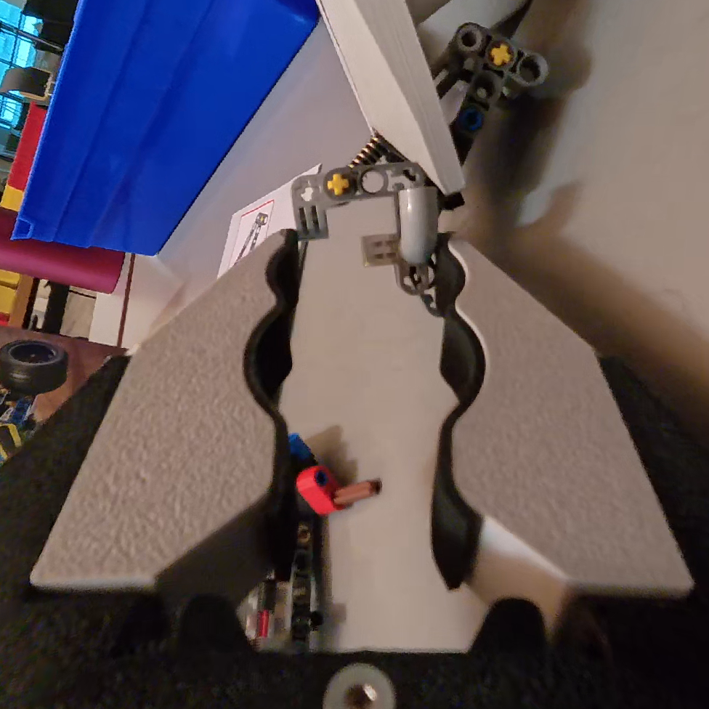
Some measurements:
1. If I'm looking through this camera, how far away is the spot at pixel (426, 434) (centimeters)? Answer in JSON.
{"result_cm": 16.1}
2. How far does the spot at pixel (583, 202) lie from the point of view of this shot (centimeters)? Answer in JSON.
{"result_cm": 12.9}
3. Depth to the spot at pixel (435, 533), please. Answer in centimeters. Answer in JSON.
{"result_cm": 8.6}
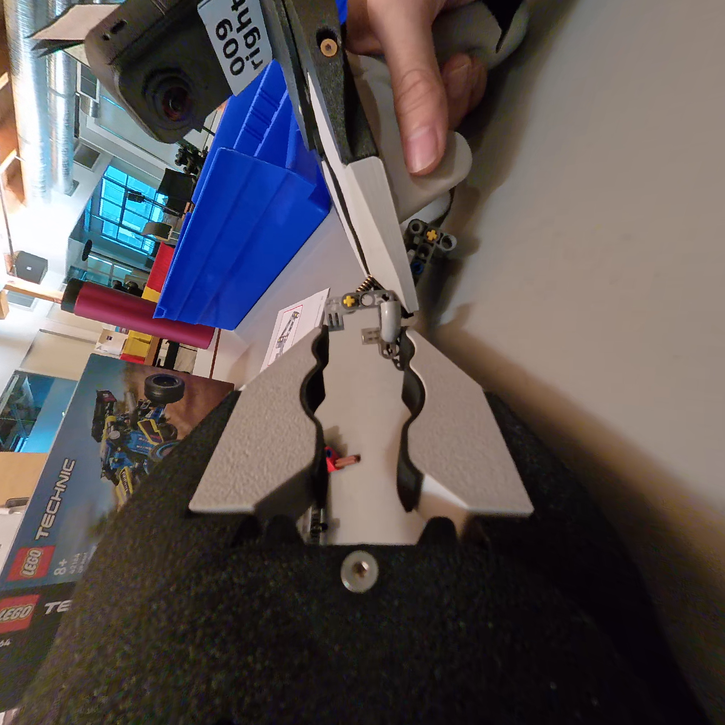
4. If I'm looking through this camera, how far away is the spot at pixel (525, 188) (centimeters)? Answer in JSON.
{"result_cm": 13.2}
5. How far does the spot at pixel (692, 209) lie from the point of view of this shot (centimeters)? Answer in JSON.
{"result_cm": 8.7}
6. Depth to the spot at pixel (628, 0), please. Answer in centimeters. Answer in JSON.
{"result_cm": 11.9}
